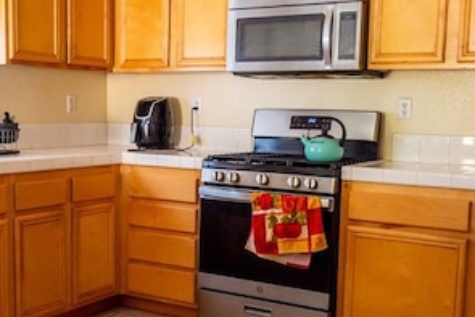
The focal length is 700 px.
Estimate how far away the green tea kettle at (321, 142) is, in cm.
335.7
